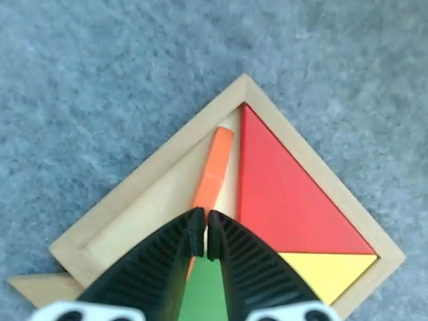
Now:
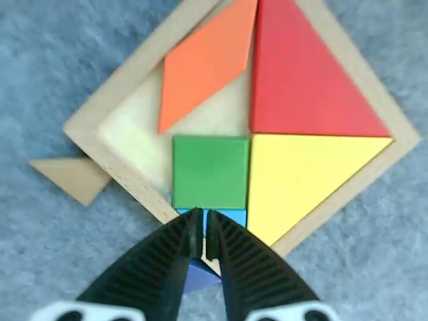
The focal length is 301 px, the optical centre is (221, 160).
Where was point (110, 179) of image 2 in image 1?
hidden
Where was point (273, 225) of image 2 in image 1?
out of view
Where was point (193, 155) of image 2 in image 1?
hidden
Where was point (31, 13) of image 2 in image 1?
[31, 138]
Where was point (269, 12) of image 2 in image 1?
[252, 142]
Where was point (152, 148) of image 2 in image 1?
hidden
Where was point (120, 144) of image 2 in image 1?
[105, 264]
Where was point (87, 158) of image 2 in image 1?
[70, 276]
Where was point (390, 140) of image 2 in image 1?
[376, 257]
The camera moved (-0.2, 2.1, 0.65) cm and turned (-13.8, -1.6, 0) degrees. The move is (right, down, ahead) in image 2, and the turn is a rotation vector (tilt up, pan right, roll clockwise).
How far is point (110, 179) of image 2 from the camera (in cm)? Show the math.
Match in image 1: hidden, so can't triangulate
Depth by eye ≈ 15.2 cm
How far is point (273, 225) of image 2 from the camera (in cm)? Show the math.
Match in image 1: out of view, so can't triangulate
Depth by eye ≈ 15.5 cm
